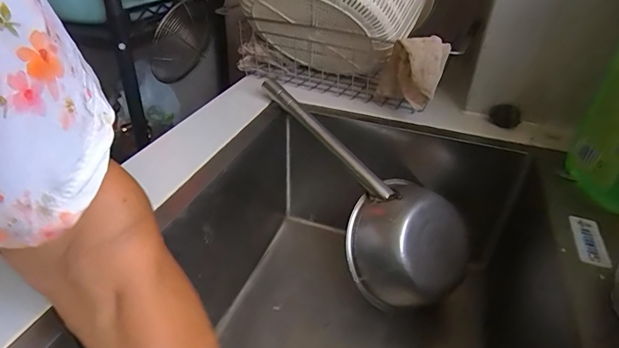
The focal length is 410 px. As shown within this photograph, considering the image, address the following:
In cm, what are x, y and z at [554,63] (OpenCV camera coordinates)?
(34.5, -15.6, 57.8)

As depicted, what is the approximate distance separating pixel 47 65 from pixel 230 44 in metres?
0.826

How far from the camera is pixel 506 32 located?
2.019 feet

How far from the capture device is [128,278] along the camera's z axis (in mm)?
248

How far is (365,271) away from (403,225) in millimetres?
80

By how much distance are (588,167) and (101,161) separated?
1.582 ft

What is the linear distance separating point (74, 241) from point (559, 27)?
0.562 metres

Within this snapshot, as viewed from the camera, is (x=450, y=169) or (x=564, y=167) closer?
(x=564, y=167)

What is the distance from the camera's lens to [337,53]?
0.641m

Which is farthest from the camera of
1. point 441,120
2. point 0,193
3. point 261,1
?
point 441,120

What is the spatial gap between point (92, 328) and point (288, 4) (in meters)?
0.475

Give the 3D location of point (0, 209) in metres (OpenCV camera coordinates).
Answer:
(-0.140, 0.016, 0.185)

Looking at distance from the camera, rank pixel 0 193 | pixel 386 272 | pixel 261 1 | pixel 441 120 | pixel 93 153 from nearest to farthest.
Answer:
pixel 0 193, pixel 93 153, pixel 386 272, pixel 261 1, pixel 441 120

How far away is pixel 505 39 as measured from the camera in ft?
2.063

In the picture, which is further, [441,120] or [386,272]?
[441,120]

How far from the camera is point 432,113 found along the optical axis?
665mm

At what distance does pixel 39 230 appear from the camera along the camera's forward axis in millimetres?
210

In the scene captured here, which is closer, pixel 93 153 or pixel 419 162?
pixel 93 153

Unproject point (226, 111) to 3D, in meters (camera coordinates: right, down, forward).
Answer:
(-0.153, -0.114, 0.753)

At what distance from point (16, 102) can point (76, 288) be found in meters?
0.131

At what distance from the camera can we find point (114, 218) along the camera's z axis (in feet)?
0.815

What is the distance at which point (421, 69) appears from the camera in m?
0.527

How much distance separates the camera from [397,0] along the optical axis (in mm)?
565
